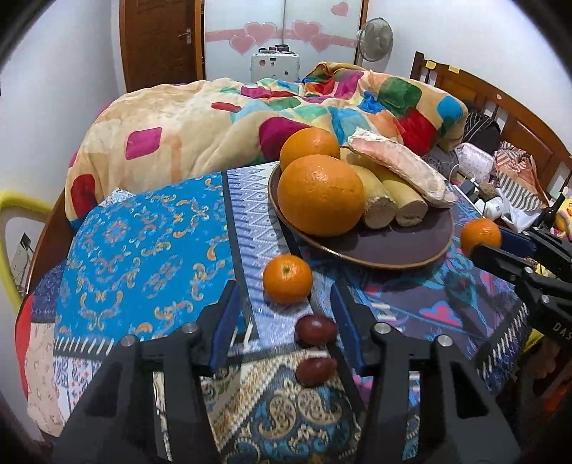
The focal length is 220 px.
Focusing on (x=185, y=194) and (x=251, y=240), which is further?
(x=185, y=194)

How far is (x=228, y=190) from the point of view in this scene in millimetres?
233

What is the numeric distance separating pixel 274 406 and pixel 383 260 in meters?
0.124

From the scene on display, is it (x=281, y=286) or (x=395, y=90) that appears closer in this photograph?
(x=281, y=286)

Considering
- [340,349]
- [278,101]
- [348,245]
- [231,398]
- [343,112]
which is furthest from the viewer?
[278,101]

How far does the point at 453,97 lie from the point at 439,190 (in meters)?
0.593

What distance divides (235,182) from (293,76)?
5.139ft

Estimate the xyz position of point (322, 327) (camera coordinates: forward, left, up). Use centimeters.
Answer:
(11.9, -2.1, -5.8)

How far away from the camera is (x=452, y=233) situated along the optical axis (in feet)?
0.536

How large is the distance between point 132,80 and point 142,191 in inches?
95.73

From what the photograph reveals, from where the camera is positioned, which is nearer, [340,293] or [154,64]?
[340,293]

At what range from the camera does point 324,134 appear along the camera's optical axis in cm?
19.8

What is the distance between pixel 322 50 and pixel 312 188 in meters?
2.154

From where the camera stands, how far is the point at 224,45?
1302 millimetres

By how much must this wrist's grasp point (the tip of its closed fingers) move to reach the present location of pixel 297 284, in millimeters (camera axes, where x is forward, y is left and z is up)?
(2, -7, 1)

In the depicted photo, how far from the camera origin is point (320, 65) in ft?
2.813

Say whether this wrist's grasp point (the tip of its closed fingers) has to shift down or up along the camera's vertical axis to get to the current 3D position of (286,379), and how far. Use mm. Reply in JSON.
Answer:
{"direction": "down", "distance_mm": 54}

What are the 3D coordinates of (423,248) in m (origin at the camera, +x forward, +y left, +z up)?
(0.164, -0.118, -0.017)

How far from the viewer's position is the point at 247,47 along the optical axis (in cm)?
136.6

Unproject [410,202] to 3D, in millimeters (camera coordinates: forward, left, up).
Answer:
(169, -108, 24)

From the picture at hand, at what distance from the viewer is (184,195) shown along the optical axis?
0.727ft

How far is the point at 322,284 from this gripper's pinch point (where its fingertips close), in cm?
3.6

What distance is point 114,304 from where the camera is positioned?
13.0 centimetres

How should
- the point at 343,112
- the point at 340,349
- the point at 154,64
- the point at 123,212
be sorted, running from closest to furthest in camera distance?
1. the point at 340,349
2. the point at 123,212
3. the point at 343,112
4. the point at 154,64

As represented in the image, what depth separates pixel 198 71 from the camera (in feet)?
4.540

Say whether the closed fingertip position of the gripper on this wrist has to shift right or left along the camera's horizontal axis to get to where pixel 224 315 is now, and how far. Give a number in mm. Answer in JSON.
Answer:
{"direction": "left", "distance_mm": 26}

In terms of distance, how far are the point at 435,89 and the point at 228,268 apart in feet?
2.531
